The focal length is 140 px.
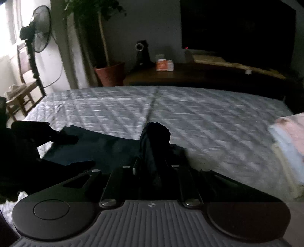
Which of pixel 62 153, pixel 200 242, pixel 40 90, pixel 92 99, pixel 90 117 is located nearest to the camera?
pixel 200 242

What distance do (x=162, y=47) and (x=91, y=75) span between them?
26.15 inches

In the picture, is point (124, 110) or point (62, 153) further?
point (124, 110)

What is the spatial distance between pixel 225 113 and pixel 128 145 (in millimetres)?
288

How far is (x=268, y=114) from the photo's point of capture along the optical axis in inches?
14.16

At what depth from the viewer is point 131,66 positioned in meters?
1.171

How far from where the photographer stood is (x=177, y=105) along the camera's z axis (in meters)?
0.422

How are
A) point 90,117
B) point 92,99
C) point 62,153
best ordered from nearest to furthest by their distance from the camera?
point 62,153 < point 90,117 < point 92,99

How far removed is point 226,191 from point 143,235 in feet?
0.158

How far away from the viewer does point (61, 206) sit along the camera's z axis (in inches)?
1.83

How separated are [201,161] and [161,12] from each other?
1205 millimetres

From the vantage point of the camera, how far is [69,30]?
0.764 meters

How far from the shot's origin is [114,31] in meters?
1.036

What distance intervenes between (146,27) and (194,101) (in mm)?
987

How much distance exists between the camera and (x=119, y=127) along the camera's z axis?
1.194ft

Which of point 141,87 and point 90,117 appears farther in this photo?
point 141,87

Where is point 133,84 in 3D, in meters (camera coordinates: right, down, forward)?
(-0.128, -0.309, 0.936)

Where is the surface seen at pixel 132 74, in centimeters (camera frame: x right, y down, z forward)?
(-15.2, -40.3, 99.5)

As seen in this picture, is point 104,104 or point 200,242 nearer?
point 200,242

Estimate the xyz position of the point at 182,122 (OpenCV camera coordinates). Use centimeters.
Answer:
(7.8, -1.7, 36.1)

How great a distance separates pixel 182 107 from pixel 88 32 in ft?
3.561

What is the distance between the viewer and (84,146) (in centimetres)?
32.1

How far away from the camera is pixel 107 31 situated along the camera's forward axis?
1042 millimetres
